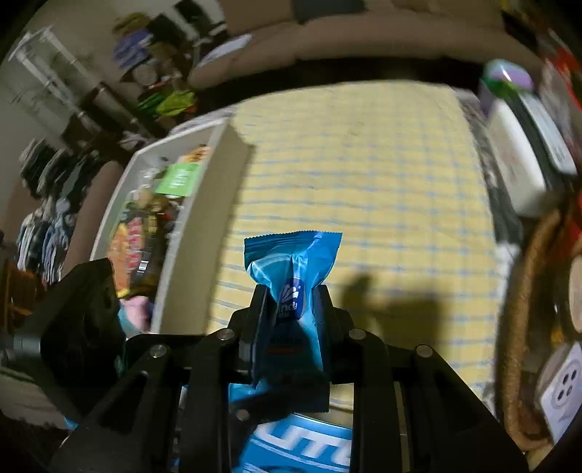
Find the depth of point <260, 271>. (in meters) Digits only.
0.120
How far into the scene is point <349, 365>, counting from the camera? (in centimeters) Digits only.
7.1
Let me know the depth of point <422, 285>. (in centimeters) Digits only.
23.1
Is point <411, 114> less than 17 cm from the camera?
No.
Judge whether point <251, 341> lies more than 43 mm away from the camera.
Yes.
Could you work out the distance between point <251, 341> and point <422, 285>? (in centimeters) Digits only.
23.4
